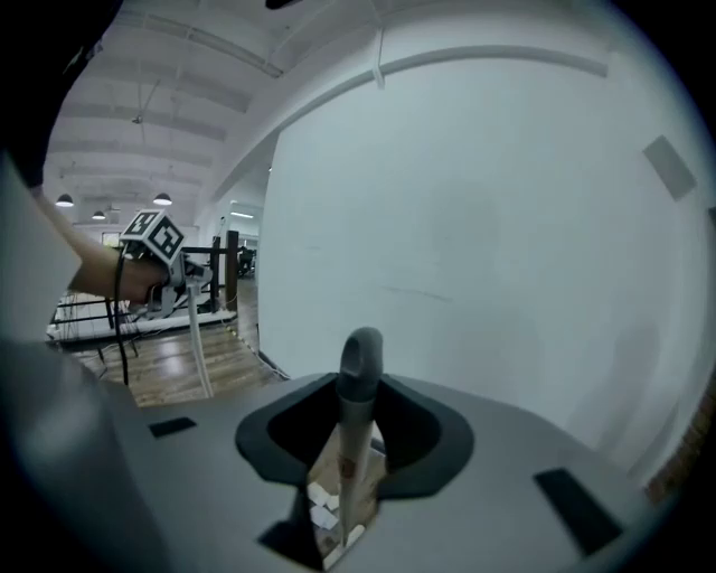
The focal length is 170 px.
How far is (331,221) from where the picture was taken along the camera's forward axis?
2.577ft

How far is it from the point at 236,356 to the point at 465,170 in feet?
6.499

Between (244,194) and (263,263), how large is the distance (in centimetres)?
403.3

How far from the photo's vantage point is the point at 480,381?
459 mm

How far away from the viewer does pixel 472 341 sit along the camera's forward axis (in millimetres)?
479

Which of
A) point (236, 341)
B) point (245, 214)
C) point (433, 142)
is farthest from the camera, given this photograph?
point (245, 214)

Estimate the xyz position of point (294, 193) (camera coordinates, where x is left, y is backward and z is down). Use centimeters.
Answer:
(40.5, -94.9, -59.0)

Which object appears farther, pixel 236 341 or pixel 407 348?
pixel 236 341

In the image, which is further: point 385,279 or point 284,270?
point 284,270

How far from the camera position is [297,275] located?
3.136 ft

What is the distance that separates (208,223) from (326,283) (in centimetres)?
448.3

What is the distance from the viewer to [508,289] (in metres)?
0.416

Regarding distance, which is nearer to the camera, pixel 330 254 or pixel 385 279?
pixel 385 279

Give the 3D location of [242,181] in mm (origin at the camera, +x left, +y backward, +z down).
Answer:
(3036, -3460, -2725)

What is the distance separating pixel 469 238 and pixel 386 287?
1.109 feet

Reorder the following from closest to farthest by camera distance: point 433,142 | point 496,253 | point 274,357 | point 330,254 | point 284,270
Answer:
point 496,253, point 433,142, point 330,254, point 284,270, point 274,357

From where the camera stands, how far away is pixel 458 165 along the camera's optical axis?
0.465m

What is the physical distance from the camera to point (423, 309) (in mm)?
570

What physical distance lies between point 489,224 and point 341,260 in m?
0.592

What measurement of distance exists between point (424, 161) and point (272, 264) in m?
1.088

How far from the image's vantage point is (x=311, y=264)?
0.878 metres

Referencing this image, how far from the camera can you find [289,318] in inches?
40.47

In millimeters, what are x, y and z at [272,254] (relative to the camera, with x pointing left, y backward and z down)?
(613, -1108, -226)
